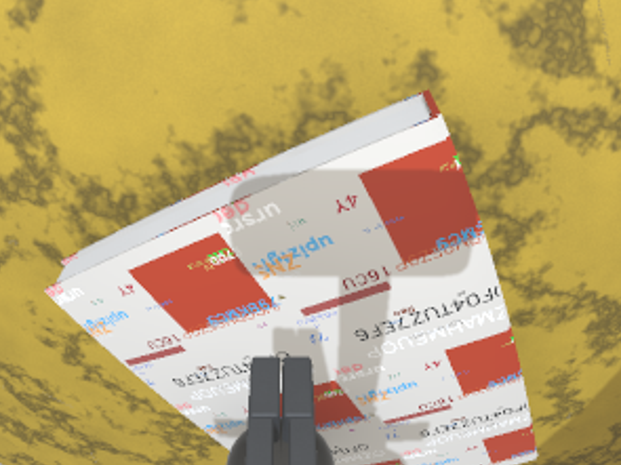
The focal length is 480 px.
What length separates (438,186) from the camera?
0.116m

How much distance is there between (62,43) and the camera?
109mm

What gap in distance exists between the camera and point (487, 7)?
0.335 feet

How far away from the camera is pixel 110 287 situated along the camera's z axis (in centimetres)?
14.2

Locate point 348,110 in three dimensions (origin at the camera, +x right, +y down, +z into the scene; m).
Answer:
(0.010, -0.031, 0.121)

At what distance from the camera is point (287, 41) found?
11.0 centimetres

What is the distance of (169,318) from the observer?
150mm

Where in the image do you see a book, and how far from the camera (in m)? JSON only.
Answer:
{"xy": [331, 293], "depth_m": 0.140}

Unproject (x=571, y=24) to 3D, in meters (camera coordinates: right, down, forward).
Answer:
(0.067, -0.052, 0.102)

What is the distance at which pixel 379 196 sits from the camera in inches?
4.66

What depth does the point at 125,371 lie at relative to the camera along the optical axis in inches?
7.88

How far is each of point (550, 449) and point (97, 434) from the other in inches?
10.46
